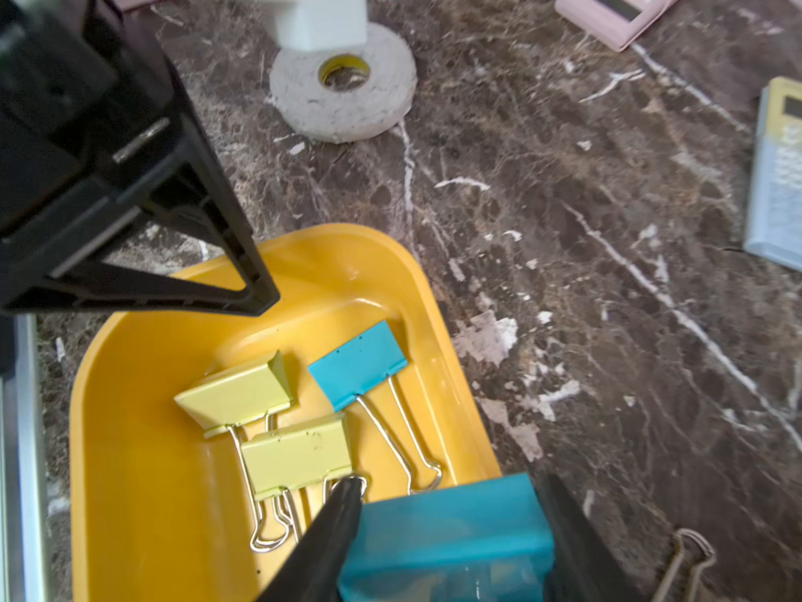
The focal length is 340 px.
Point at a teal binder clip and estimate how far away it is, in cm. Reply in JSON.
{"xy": [449, 531], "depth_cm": 7.9}
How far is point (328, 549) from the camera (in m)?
0.070
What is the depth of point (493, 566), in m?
0.075
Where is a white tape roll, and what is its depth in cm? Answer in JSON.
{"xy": [341, 84], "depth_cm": 29.4}
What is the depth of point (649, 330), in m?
0.231
